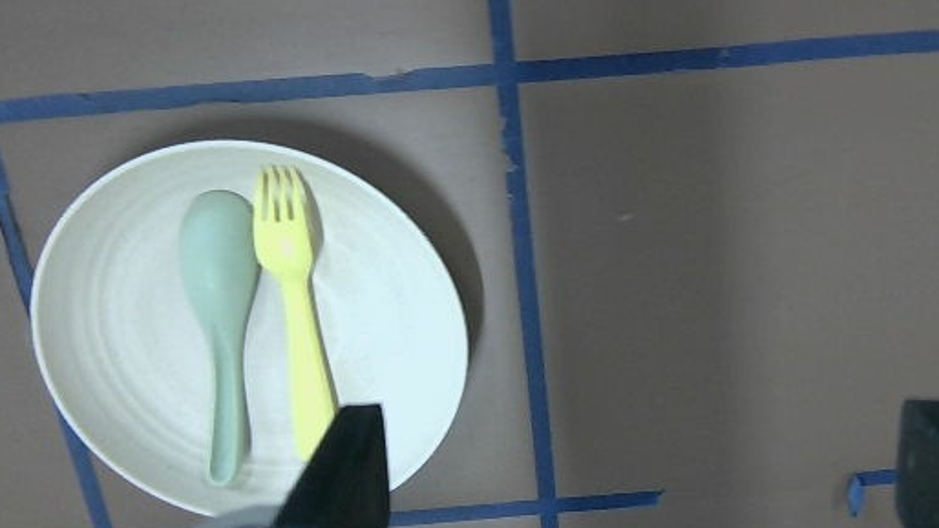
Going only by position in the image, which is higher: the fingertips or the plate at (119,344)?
In the image, the plate at (119,344) appears higher than the fingertips.
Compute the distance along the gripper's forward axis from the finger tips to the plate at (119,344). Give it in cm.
Something like 24.5 cm.
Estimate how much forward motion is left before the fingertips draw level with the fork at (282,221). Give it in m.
Approximately 0.228 m.
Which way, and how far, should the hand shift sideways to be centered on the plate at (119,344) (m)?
From here, 0.244 m left.
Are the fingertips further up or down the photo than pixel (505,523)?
The fingertips are further up in the photo.
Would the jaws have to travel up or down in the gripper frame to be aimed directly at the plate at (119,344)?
It's down.
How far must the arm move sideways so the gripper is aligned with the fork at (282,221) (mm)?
For the fork at (282,221): 152 mm left.
